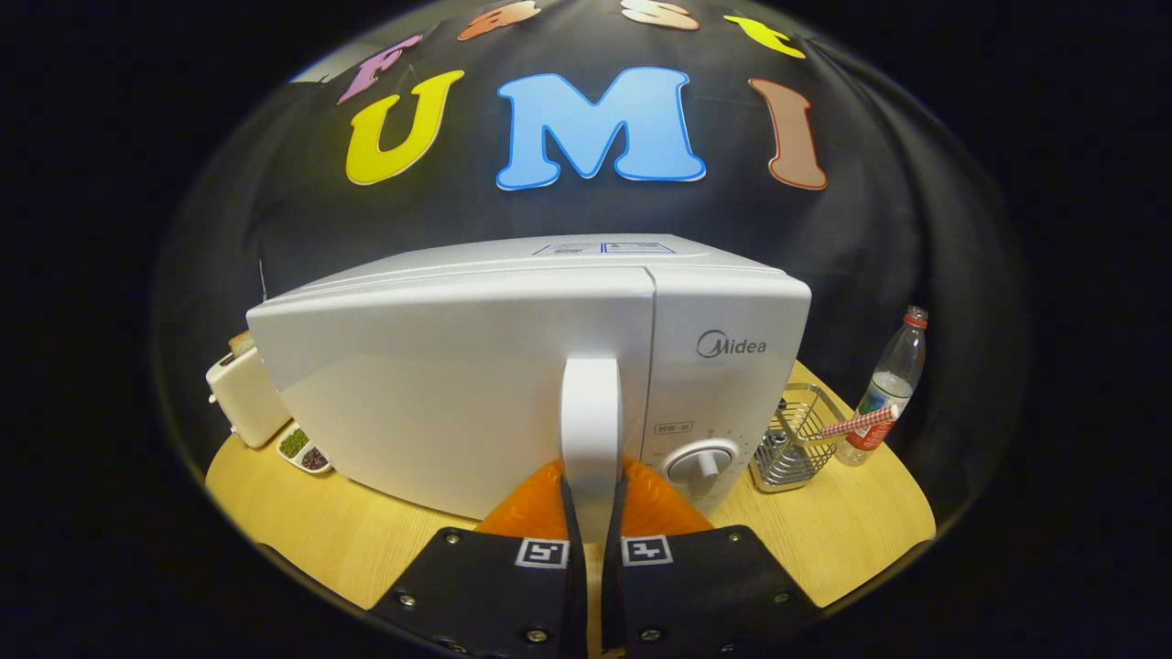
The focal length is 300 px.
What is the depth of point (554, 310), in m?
0.11
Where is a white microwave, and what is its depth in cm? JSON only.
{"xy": [733, 311], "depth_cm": 10.5}
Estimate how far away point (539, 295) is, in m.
0.11
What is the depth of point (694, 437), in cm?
13.3
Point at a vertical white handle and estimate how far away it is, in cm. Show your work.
Location: (591, 412)
Edges: (560, 450), (621, 450)
Apparent size = 621 − 560 = 61 px
Actual size ≈ 2.2 cm
Distance = focal length × actual size ÷ apparent size = 300 × 2.2 ÷ 61 = 10.8 cm
